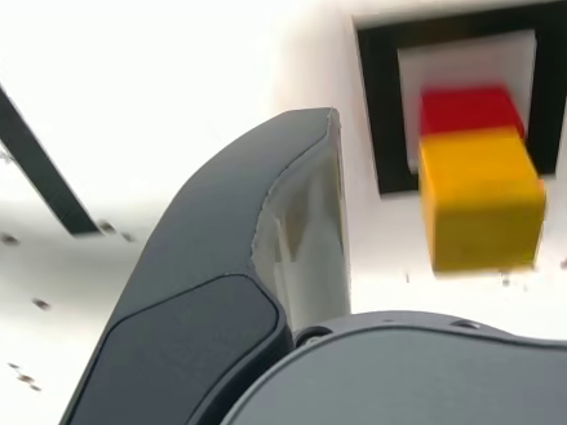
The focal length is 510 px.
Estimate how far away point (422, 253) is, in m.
0.316
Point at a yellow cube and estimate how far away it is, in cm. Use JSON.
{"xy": [482, 190], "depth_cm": 18.3}
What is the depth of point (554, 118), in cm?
25.1
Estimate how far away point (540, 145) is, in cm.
26.2
